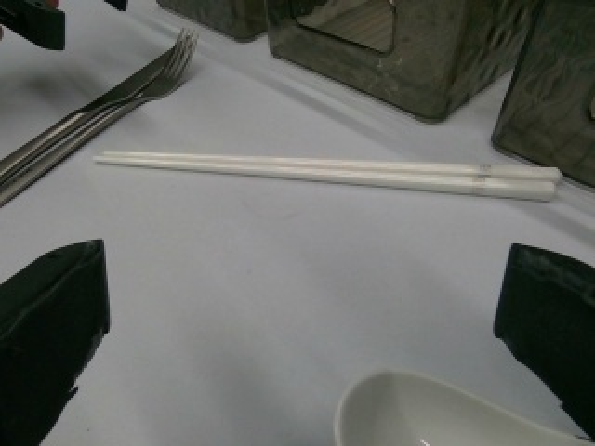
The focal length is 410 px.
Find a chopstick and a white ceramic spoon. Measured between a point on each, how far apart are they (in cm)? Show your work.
Chopstick: at (527, 183), depth ≈ 18.8 cm
White ceramic spoon: at (404, 409), depth ≈ 12.3 cm
Gap in the image plane ≈ 11.1 cm
Depth gap = 18.8 − 12.3 = 6.5 cm
Total distance = √(gap in the image plane² + depth gap²) = √(11.1² + 6.5²) = 12.9 cm
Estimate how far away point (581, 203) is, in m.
0.18
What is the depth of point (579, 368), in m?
0.07
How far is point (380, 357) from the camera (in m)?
0.15
